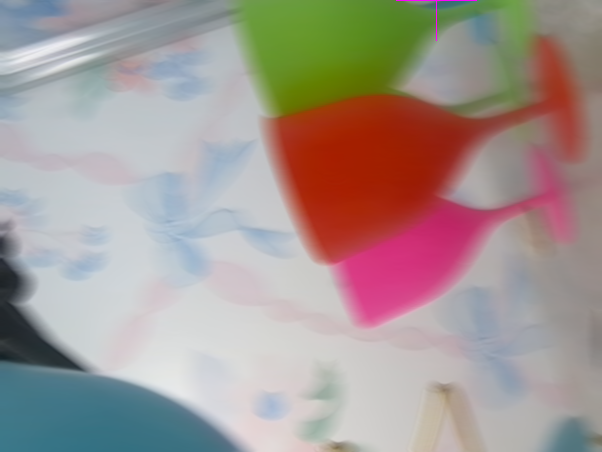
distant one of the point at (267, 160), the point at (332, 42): point at (267, 160)
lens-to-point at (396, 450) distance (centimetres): 71
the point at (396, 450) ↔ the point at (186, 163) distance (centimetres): 43
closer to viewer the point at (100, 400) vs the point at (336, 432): point at (100, 400)
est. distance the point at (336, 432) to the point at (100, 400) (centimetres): 63
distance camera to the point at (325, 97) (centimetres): 39
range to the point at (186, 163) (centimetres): 89
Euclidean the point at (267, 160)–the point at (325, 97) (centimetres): 47
